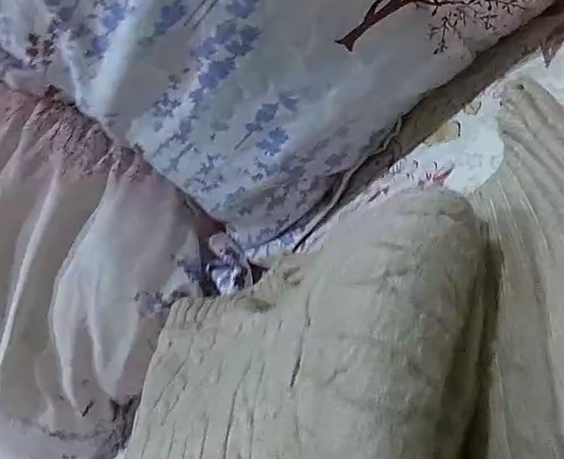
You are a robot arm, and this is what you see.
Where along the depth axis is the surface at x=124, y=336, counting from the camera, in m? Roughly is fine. 0.32m or so.
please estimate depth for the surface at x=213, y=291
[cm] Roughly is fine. It's about 31cm away.
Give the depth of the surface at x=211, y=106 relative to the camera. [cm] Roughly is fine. Depth: 23cm.
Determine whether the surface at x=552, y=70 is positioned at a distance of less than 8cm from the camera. Nope
